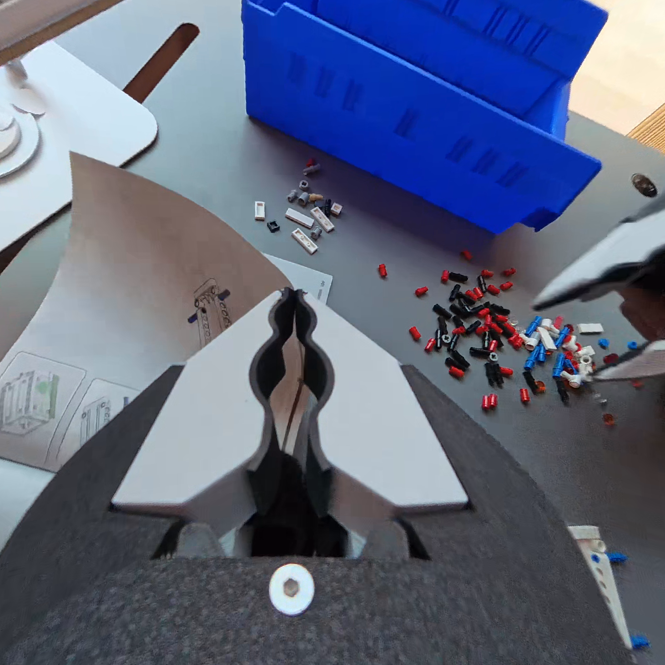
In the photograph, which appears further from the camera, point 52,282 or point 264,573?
point 52,282

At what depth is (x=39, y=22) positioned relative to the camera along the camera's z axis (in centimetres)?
14.8

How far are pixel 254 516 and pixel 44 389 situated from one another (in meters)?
0.139

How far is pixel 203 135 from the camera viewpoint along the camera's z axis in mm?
312

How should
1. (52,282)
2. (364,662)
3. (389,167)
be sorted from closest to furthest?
(364,662) → (52,282) → (389,167)

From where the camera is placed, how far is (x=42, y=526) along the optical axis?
0.184ft

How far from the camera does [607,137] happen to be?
485mm

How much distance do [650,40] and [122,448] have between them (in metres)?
3.535

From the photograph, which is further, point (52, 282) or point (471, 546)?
point (52, 282)

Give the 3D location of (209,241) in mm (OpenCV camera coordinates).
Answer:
(-68, -49, 195)

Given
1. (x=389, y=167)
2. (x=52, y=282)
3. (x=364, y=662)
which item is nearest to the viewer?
(x=364, y=662)

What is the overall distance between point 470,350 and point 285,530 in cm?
19.7

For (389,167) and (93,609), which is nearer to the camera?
(93,609)

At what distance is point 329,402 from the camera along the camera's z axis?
85mm

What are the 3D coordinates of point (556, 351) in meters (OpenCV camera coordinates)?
(0.191, 0.017, 0.338)

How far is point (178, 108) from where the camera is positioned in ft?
1.033

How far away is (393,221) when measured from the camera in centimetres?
33.9

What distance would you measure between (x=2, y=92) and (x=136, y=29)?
14.2 centimetres

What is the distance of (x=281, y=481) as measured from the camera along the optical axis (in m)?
0.219

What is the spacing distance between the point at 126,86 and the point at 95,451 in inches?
14.33

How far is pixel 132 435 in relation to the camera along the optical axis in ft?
0.239

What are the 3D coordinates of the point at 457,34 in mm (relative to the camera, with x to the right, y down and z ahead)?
(128, -310, 398)

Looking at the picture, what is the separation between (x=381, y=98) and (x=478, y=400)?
24.1 centimetres
